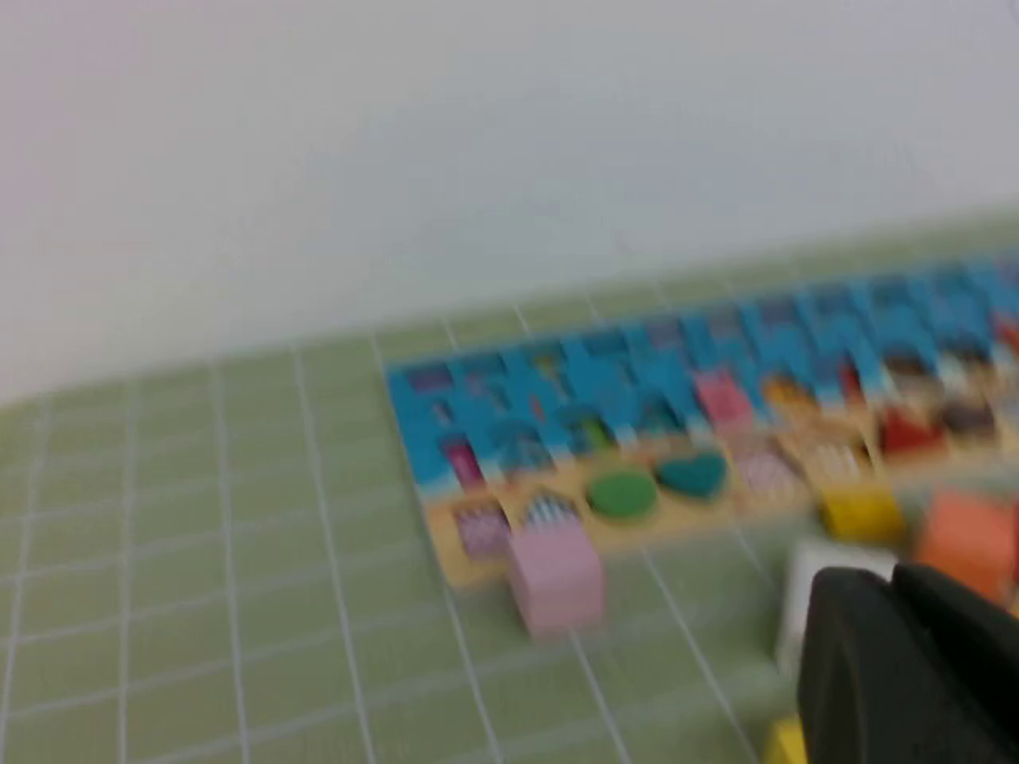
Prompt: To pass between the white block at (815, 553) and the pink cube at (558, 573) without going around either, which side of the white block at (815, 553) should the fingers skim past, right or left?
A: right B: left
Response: B

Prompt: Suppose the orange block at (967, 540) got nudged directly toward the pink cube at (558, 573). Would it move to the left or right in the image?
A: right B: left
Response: B

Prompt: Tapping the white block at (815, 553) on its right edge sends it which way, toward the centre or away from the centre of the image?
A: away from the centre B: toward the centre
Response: B

